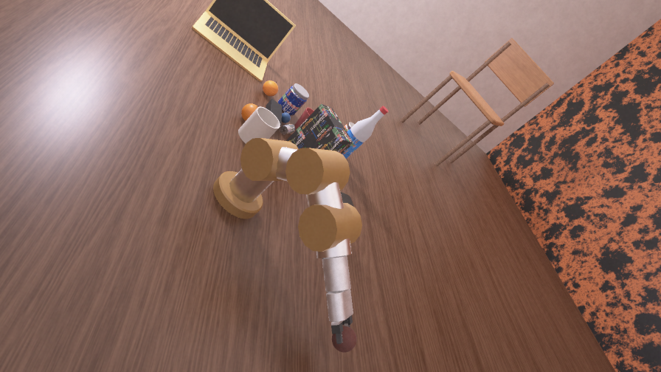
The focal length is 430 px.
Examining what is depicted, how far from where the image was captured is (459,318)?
5.442 ft

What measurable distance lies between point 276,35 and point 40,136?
1.205 metres

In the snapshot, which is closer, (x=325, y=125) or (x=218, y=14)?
(x=325, y=125)

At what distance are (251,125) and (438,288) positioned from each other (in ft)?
3.139

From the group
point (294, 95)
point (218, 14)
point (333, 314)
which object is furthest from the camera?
point (218, 14)

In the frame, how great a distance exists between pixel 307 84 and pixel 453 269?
1108mm

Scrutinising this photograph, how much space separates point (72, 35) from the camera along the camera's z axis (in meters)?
1.122

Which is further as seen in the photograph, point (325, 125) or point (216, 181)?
point (325, 125)

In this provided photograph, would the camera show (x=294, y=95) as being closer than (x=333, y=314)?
No

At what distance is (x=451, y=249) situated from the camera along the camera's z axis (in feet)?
6.781

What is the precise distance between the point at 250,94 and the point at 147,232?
854 millimetres

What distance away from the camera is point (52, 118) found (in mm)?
906

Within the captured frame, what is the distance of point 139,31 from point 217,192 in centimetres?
64.0

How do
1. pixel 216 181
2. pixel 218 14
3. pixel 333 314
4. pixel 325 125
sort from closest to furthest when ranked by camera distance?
pixel 333 314 < pixel 216 181 < pixel 325 125 < pixel 218 14

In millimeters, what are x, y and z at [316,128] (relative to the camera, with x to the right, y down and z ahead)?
(-48, -192, 1436)

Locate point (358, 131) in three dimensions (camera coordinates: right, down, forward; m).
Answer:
(0.109, -0.210, 1.657)

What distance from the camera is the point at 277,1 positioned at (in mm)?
2687

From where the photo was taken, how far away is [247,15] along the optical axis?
182.1 centimetres

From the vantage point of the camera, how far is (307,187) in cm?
96.4

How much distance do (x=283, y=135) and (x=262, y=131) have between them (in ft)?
0.822

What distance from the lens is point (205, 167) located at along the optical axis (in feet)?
3.807

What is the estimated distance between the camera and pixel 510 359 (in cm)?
175.5

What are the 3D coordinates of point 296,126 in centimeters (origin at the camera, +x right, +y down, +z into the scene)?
(-13.6, -23.5, 171.3)
